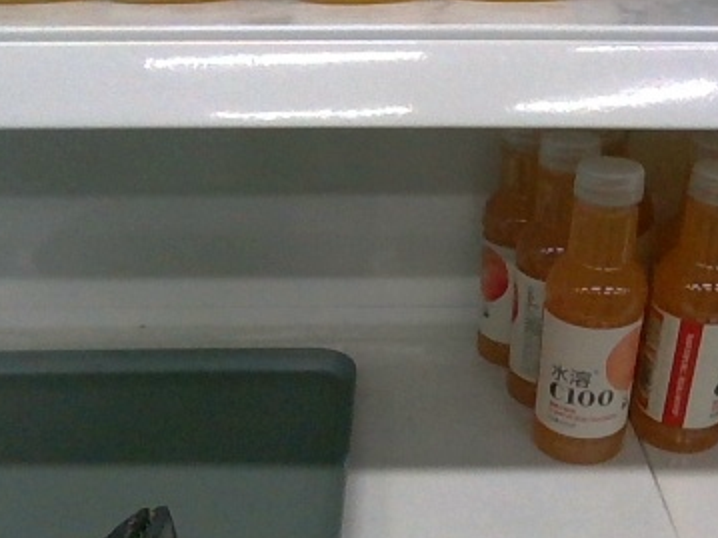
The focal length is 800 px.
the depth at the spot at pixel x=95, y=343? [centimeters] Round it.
Roughly 70 centimeters.
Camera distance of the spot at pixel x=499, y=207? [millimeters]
Roughly 600 millimeters from the viewpoint.
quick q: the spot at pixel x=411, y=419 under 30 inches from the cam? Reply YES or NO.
YES.
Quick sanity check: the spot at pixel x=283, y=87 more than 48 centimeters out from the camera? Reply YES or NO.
NO.
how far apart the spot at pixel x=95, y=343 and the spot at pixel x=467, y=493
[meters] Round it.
~0.36 meters
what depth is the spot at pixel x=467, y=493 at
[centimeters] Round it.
Looks like 50 centimeters.
